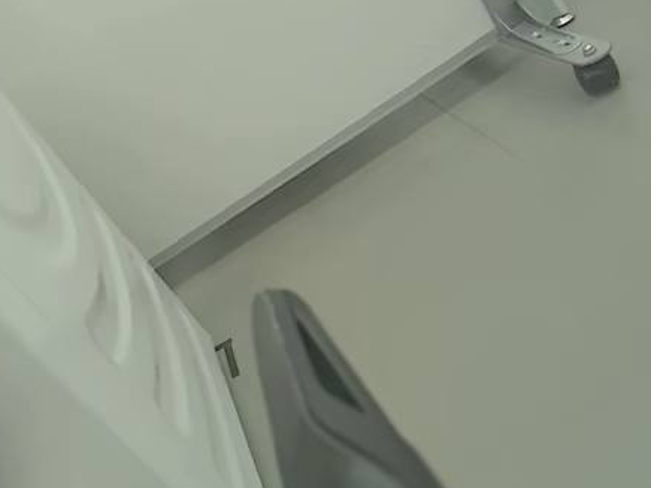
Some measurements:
How far off is the surface at [453, 196] from the surface at [78, 85]? Reply in plain English. Answer: Estimated: 51.7 centimetres.
Estimate how far from the lens the surface at [27, 160] is. Reply in plain English. Answer: Depth: 73.4 centimetres.
Give the depth of the surface at [503, 170] relative to the camera. Reply in plain English. Answer: Maybe 106.0 centimetres.
Looking at this photo, would you say the surface at [462, 121] is nearer to the camera than the surface at [78, 85]? Answer: No.
Between the surface at [466, 96] and the surface at [453, 196], which is further from where the shot was taken? Reply in plain English. Answer: The surface at [466, 96] is further away.
Give the depth of the surface at [553, 23] relative to the camera. Reply in plain English. Answer: 122.5 centimetres, roughly.
Between the surface at [553, 23] and the surface at [27, 160], what's the distance? Reply in plain English. Answer: I'd say 81.3 centimetres.
How distant is the surface at [466, 96] from the surface at [503, 170]? Reply in plain English. Answer: Looks like 23.5 centimetres.
